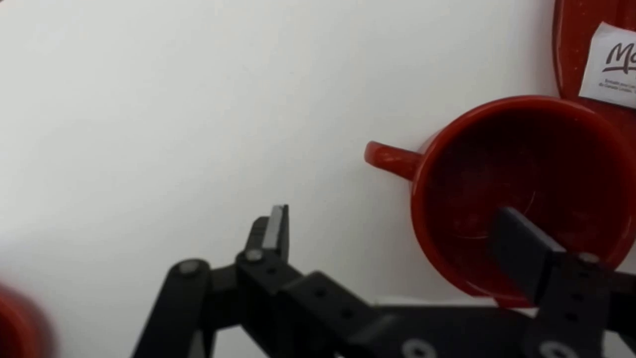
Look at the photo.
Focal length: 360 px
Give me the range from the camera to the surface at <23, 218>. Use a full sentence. Looking through the camera, the surface at <23, 218> is about 29.7 cm away.
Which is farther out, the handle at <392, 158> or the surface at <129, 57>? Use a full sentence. Of the handle at <392, 158> and the surface at <129, 57>, the one farther from the camera is the surface at <129, 57>.
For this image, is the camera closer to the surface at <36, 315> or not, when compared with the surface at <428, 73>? No.
